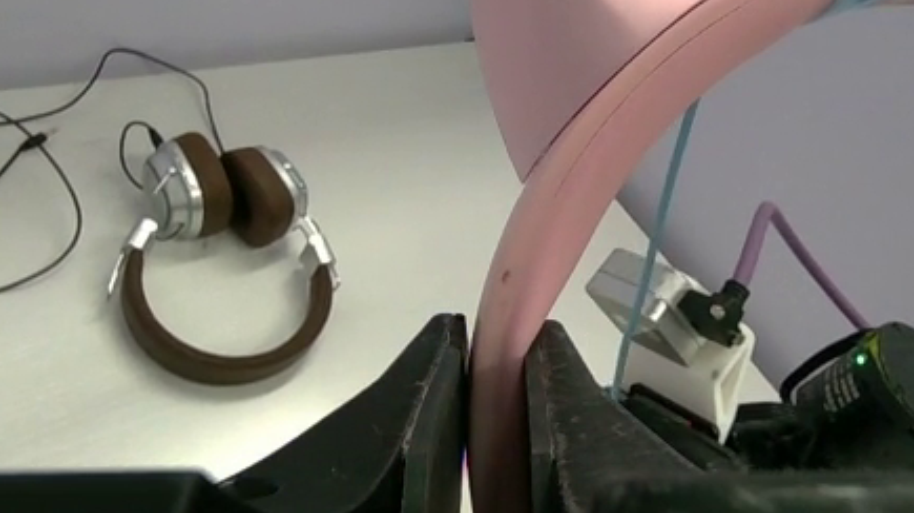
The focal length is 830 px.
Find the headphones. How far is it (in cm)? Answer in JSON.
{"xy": [251, 190], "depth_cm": 62.4}
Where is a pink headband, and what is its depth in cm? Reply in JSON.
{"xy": [604, 26], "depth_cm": 12.5}
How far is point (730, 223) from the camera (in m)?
0.860
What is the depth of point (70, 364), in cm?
53.9
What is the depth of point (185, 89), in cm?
74.3
